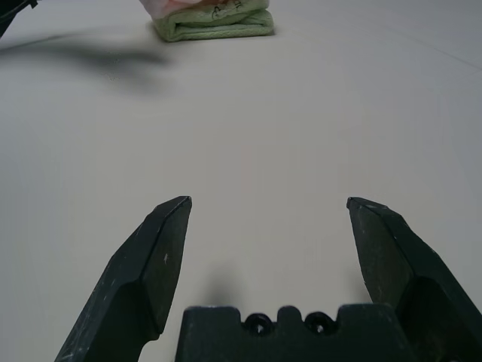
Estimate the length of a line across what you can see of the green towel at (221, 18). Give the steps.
True size ≈ 17.4 cm
Opposite edges: (154, 23), (270, 16)
Apparent size = √((270 − 154)² + (23 − 16)²) = 116 px
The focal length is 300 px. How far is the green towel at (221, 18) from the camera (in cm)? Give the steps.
Distance from the camera = focal length × true size / apparent size = 300 × 17.4 / 116 = 45.0 cm
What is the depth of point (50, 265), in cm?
15.6
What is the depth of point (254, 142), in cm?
24.2
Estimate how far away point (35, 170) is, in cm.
20.9
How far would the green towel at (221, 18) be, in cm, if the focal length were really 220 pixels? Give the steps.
Distance from the camera = focal length × true size / apparent size = 220 × 17.4 / 116 = 33.0 cm
